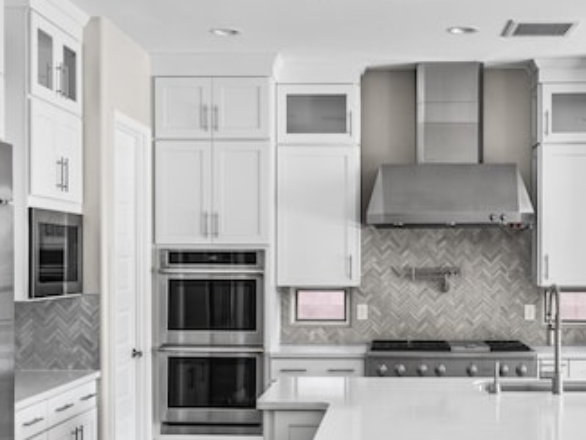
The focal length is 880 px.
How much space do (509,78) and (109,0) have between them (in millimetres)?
2802

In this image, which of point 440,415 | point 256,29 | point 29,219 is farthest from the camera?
point 256,29

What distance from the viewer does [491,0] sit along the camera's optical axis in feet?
14.7

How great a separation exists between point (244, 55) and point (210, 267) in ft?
4.57

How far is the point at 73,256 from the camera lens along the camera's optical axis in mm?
4631

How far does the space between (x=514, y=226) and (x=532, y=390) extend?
2406 millimetres

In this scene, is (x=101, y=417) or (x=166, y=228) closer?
(x=101, y=417)

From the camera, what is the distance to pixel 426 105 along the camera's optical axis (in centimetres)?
589

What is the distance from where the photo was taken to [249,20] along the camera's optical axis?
5.00 m

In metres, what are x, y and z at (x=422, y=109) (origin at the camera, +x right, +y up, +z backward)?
(0.87, 0.74, -5.89)

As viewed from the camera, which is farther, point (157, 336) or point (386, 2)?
point (157, 336)

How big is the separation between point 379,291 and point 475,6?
88.8 inches

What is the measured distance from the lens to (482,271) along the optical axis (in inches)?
238

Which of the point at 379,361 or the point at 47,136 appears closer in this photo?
the point at 47,136

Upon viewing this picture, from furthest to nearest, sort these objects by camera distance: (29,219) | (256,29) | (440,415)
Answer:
1. (256,29)
2. (29,219)
3. (440,415)

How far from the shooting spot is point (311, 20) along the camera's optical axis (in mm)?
4964

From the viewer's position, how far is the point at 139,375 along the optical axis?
5662 millimetres

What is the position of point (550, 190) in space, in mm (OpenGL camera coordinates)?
(1693, 199, -5696)

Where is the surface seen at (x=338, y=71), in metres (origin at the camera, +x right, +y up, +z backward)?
(0.31, 0.99, -5.94)

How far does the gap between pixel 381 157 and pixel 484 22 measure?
58.8 inches

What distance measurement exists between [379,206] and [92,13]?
2.02m

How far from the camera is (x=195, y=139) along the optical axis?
231 inches

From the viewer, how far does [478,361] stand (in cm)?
526
